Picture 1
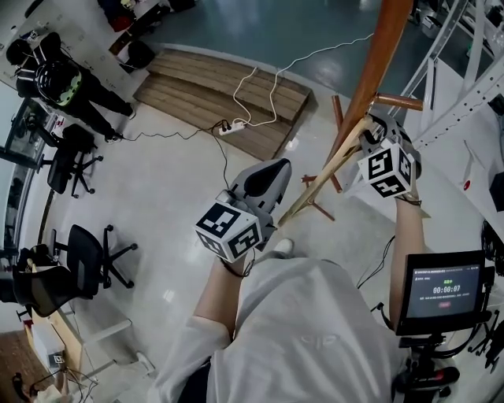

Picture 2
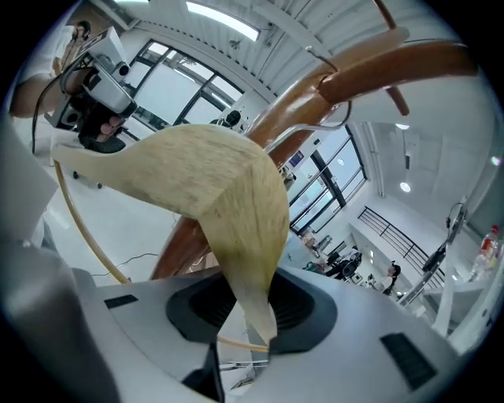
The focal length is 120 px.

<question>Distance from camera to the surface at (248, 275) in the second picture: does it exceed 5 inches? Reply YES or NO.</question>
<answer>NO</answer>
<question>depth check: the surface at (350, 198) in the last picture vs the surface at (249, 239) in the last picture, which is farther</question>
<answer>surface at (350, 198) in the last picture</answer>
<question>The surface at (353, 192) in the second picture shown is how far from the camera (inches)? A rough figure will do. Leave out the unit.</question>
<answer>157</answer>
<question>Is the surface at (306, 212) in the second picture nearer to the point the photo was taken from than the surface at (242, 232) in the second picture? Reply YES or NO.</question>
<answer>NO</answer>
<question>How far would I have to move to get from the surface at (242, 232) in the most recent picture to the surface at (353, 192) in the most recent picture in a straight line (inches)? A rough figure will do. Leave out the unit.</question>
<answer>226</answer>
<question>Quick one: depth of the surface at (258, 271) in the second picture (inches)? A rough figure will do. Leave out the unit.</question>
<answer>3</answer>
